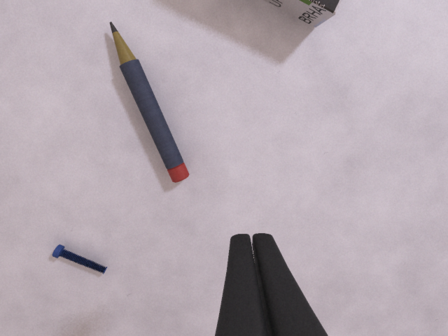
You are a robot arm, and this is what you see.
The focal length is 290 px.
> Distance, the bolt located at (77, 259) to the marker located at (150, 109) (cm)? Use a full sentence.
As the crow flies, the bolt located at (77, 259) to the marker located at (150, 109) is 12 centimeters.
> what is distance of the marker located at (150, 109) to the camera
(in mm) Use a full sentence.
From the lens, the marker located at (150, 109) is about 185 millimeters away.
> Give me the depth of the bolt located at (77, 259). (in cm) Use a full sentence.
Relative to the camera, the bolt located at (77, 259) sits at a depth of 21 centimeters.
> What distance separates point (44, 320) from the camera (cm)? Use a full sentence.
From where the picture was taken, point (44, 320) is about 23 centimeters away.
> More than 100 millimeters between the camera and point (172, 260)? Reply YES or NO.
YES.
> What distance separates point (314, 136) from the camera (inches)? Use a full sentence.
Point (314, 136) sits 8 inches from the camera.
